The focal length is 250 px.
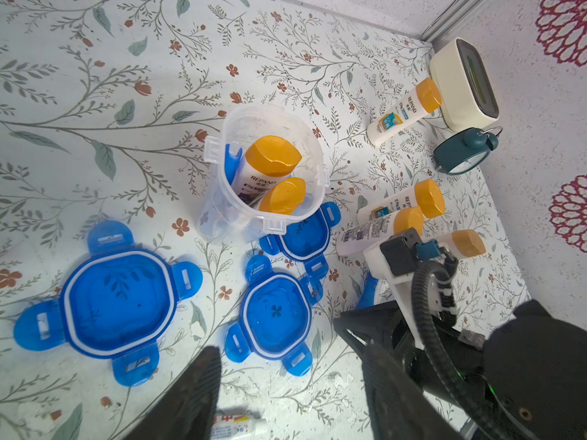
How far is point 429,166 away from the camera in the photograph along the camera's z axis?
0.506m

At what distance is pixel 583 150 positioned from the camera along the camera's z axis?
19.57 inches

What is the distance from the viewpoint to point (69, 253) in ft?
0.689

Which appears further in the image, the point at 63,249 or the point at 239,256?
the point at 239,256

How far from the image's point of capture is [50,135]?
0.731 ft

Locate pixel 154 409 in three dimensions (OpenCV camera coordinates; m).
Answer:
(-0.036, 0.046, 0.064)

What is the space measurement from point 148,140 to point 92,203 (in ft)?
0.255

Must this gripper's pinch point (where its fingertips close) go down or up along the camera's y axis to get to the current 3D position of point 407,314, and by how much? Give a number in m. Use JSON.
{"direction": "down", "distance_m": 0.028}

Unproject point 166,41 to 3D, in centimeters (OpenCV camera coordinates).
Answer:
(-15.0, -19.8, 29.3)

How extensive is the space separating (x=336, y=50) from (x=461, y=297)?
48.3cm

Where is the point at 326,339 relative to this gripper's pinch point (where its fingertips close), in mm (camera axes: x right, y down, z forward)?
(37, 84, 199)

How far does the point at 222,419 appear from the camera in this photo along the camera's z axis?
230 millimetres

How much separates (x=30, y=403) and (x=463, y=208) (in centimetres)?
67.9

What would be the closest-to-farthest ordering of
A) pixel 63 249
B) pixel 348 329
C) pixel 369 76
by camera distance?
pixel 63 249 < pixel 348 329 < pixel 369 76

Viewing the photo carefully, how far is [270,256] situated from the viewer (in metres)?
0.291

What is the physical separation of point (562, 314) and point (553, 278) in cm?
7.8

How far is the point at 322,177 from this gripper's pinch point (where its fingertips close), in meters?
0.122

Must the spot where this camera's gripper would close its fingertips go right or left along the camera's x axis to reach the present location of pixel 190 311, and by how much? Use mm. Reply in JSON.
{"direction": "left", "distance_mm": 101}

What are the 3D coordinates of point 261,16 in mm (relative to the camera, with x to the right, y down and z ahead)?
(-47, -288, 371)

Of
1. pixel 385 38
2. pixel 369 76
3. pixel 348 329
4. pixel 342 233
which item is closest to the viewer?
pixel 348 329

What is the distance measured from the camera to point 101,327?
0.206 m

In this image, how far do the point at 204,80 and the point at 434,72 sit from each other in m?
0.573

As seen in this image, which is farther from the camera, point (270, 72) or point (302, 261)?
point (270, 72)

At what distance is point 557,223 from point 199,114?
2.513ft

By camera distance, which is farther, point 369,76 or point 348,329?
point 369,76

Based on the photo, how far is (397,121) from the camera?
1.253 ft

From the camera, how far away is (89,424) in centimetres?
19.1
